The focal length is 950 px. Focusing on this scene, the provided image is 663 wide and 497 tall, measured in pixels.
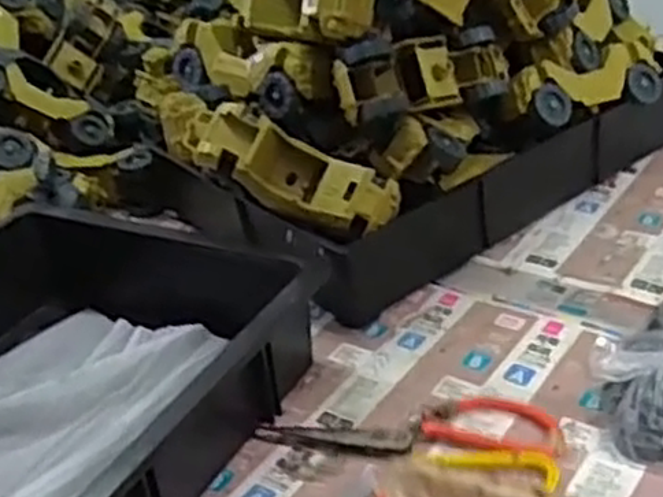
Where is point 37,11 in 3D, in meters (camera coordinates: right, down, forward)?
(-0.339, -0.274, 1.123)

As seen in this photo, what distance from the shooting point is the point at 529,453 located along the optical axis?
1.991ft

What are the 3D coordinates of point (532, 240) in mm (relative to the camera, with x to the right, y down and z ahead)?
(180, -7, 840)

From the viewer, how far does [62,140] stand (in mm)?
1042

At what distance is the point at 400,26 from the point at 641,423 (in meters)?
0.390

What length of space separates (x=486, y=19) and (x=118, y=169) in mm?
399

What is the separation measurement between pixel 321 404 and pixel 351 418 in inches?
1.09

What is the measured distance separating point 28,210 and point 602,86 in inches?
20.38

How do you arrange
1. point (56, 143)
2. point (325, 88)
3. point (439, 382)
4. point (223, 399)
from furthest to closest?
point (56, 143) > point (325, 88) > point (439, 382) > point (223, 399)

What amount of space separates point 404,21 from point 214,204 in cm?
26.3

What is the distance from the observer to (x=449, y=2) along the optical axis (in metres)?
0.774

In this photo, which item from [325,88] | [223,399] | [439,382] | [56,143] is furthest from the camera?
[56,143]

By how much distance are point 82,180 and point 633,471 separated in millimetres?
604

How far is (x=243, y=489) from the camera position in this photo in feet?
2.053

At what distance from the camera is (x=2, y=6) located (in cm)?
110.6

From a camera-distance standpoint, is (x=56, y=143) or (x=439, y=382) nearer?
(x=439, y=382)

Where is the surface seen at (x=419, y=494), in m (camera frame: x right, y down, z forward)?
(0.056, 0.155, 0.588)

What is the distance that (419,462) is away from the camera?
603mm

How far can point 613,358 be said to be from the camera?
61.4 centimetres

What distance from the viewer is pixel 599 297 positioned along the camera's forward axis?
75.3 cm

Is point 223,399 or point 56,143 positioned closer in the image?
point 223,399

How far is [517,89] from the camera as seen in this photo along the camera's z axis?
2.696 ft
